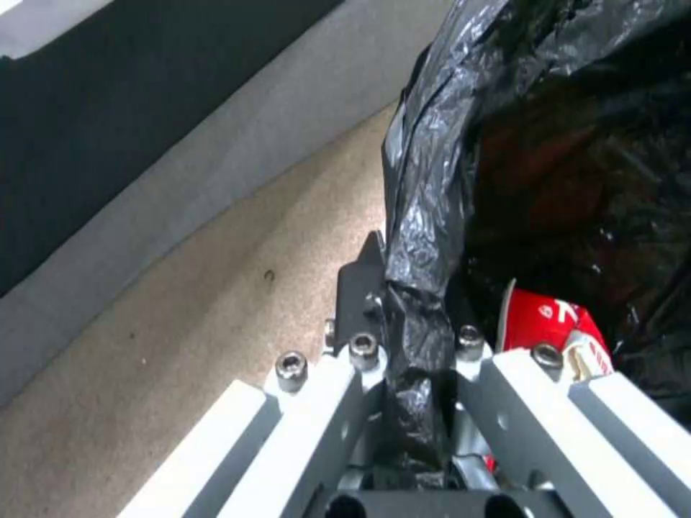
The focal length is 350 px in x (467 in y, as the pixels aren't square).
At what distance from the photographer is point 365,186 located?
56.6cm

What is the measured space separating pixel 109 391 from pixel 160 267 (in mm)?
147

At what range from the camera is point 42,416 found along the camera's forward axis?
45.6cm

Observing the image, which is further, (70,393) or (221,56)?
(70,393)

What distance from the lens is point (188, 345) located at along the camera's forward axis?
0.47m

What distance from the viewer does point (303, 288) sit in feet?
1.62

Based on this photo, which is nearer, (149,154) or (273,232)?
(149,154)

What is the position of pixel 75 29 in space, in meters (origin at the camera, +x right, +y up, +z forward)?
(-0.211, 0.134, 0.274)

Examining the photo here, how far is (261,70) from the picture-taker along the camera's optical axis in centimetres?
43.8

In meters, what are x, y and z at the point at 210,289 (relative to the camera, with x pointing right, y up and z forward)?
(-0.194, -0.036, 0.511)

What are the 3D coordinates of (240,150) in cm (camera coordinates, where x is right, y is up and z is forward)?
(-14.4, 11.2, 48.9)

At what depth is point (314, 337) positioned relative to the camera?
457 millimetres

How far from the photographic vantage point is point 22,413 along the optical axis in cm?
46.3

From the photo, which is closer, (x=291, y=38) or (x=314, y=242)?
(x=291, y=38)

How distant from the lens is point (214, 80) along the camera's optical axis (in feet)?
1.26

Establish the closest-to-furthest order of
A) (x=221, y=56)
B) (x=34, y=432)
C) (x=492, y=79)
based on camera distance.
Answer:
(x=492, y=79)
(x=221, y=56)
(x=34, y=432)

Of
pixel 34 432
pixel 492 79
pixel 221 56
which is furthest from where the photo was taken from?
pixel 34 432

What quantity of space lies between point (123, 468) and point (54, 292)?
7.47 inches

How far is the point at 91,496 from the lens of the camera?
0.40 meters

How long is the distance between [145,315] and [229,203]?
172 mm

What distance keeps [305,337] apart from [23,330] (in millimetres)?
359

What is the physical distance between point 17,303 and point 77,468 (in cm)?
16.7

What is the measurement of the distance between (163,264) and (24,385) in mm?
214
